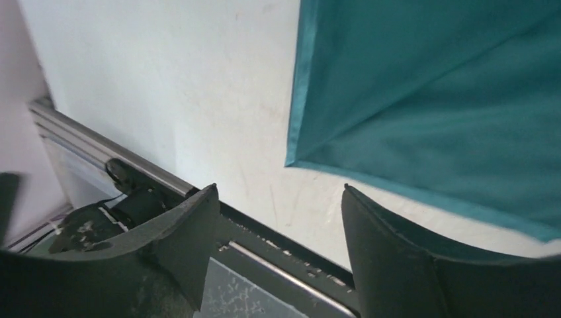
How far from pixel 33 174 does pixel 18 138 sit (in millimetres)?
93

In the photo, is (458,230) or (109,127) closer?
(458,230)

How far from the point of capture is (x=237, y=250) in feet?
1.462

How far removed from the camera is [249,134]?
1.040 feet

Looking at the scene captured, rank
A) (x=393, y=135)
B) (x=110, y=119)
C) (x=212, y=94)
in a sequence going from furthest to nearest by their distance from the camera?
1. (x=110, y=119)
2. (x=212, y=94)
3. (x=393, y=135)

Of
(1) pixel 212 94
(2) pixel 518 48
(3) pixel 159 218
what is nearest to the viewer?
(3) pixel 159 218

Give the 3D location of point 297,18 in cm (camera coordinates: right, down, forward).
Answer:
(1.2, -11.5, 23.2)

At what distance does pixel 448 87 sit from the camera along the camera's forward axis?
0.672 ft

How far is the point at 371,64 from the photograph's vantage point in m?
0.219

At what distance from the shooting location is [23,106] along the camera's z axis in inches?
20.29

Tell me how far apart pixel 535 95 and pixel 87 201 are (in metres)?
0.750

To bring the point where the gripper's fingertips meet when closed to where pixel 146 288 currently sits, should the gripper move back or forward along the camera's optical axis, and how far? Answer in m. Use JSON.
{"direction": "back", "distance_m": 0.080}

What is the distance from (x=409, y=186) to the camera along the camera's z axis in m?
0.257

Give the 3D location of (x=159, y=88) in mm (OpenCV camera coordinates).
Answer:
(-151, -86, 345)

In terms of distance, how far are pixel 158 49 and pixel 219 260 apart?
341mm

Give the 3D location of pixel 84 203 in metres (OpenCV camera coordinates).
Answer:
(-0.447, 0.100, 0.635)

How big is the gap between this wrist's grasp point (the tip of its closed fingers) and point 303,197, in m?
0.183

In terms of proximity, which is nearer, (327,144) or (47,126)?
(327,144)

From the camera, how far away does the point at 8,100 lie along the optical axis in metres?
0.489

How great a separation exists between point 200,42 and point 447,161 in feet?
0.834

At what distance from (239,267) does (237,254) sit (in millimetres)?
32

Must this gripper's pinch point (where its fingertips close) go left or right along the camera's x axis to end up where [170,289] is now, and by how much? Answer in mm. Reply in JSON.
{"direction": "left", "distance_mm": 32}

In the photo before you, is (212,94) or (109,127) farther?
(109,127)

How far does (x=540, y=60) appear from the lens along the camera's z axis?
6.91 inches

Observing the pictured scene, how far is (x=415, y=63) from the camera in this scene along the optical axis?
0.674ft

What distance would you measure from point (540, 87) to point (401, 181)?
117 mm

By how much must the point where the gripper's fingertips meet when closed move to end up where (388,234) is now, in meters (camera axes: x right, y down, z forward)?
(0.033, 0.006, -0.063)
